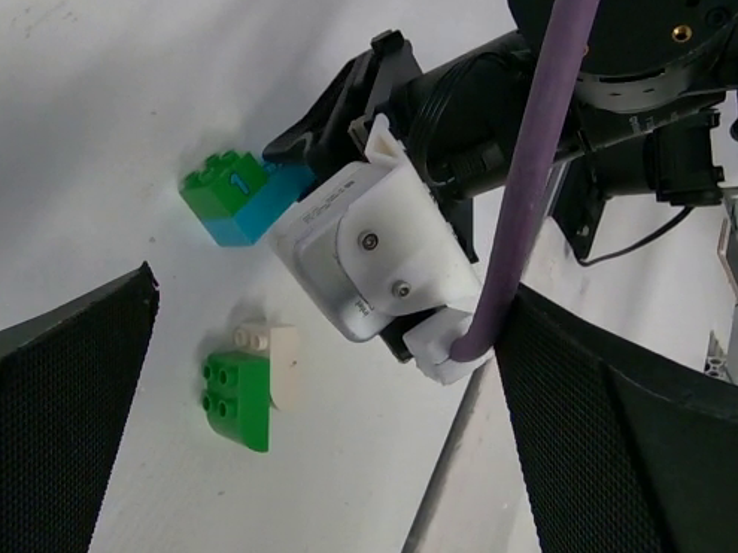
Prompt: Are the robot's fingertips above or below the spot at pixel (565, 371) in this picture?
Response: Above.

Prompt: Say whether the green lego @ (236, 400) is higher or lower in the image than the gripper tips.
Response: Lower.

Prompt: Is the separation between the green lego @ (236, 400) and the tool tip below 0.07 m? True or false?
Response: False.

